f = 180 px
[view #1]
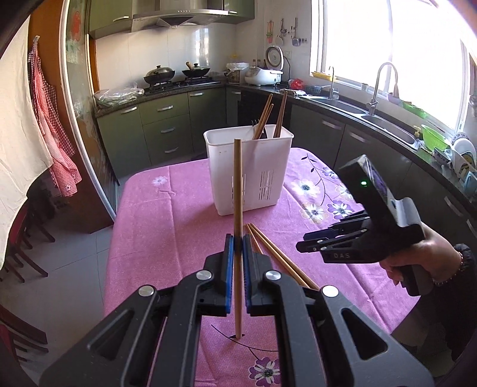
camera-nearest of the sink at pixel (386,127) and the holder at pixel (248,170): The holder.
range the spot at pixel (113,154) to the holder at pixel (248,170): 64.3 inches.
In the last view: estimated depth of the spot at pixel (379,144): 25.0 inches.
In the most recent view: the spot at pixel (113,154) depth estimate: 55.0 inches.
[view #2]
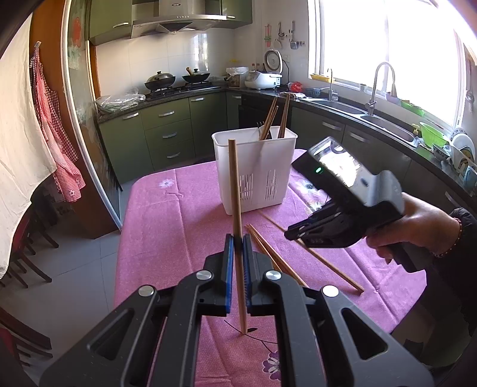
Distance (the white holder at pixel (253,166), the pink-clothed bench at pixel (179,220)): 7.3 inches.
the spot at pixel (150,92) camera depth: 62.3 inches.
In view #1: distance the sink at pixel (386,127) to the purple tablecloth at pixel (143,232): 54.0 inches.
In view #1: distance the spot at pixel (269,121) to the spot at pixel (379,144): 31.9 inches.
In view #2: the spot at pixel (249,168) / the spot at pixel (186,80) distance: 71.8 inches.
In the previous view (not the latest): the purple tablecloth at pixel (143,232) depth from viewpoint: 12.8 inches.
